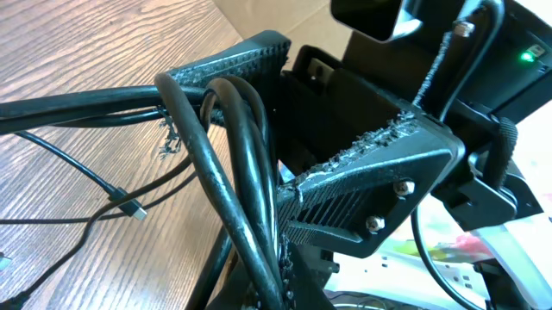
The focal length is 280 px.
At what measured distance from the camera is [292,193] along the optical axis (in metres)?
0.08

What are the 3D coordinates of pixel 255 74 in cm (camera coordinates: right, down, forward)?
(-1.2, -4.4, 15.3)

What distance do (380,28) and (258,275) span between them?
4.47 inches

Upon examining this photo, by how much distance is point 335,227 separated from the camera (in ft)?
0.38

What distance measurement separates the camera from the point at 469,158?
0.596 ft

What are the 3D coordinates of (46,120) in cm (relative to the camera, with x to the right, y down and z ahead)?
(-5.9, -0.9, 7.1)

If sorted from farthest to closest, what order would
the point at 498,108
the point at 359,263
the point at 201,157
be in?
1. the point at 359,263
2. the point at 498,108
3. the point at 201,157

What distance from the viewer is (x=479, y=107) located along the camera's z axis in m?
0.17

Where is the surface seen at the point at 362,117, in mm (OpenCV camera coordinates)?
(41, -18, 134)

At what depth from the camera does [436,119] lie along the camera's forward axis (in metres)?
0.12

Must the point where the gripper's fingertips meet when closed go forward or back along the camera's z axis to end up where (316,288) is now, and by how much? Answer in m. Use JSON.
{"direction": "back", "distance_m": 0.033}

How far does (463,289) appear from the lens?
33.4 centimetres

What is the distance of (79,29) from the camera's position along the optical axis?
0.39m

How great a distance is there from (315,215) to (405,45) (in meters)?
0.09

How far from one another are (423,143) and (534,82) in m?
0.11

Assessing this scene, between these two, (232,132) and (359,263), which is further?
(359,263)

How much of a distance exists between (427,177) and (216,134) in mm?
463

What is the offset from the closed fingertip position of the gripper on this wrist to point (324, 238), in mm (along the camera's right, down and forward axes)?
(20, -1, 14)

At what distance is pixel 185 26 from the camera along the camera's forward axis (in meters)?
0.58

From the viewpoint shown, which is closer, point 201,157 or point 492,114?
point 201,157

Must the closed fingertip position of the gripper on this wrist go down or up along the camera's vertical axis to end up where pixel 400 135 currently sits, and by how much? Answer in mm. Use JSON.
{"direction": "up", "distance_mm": 41}

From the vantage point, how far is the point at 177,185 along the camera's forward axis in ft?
1.38

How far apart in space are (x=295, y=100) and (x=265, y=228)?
0.11 metres

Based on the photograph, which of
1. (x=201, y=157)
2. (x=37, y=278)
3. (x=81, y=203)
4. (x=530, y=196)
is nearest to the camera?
(x=201, y=157)

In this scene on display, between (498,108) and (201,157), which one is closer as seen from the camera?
(201,157)

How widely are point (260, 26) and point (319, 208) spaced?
0.71 meters

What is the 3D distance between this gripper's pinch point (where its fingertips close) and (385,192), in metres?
0.05
